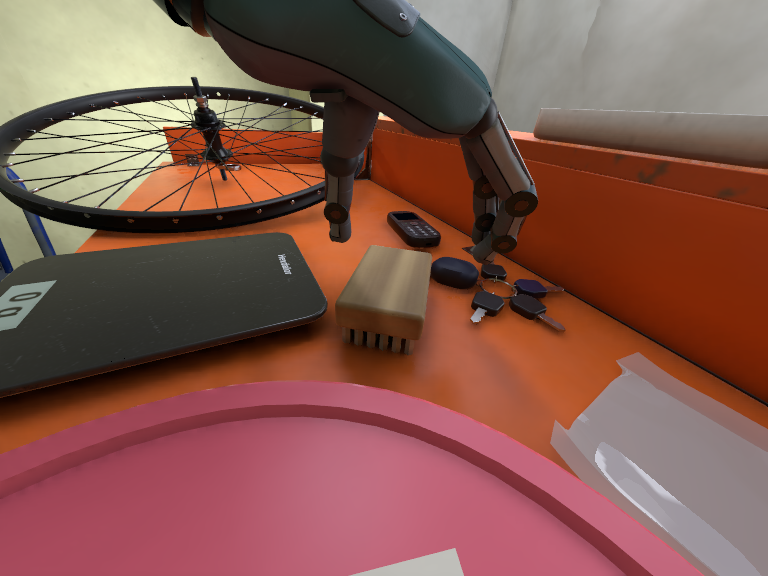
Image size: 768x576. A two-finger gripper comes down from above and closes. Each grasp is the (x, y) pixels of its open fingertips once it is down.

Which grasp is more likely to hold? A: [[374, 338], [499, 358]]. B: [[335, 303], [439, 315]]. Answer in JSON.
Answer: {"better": "B", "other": "finger_hits_object"}

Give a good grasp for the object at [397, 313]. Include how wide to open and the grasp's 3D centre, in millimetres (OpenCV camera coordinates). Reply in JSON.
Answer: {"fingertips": [[329, 318], [437, 305]], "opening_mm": 89, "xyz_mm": [2, 19, 223]}

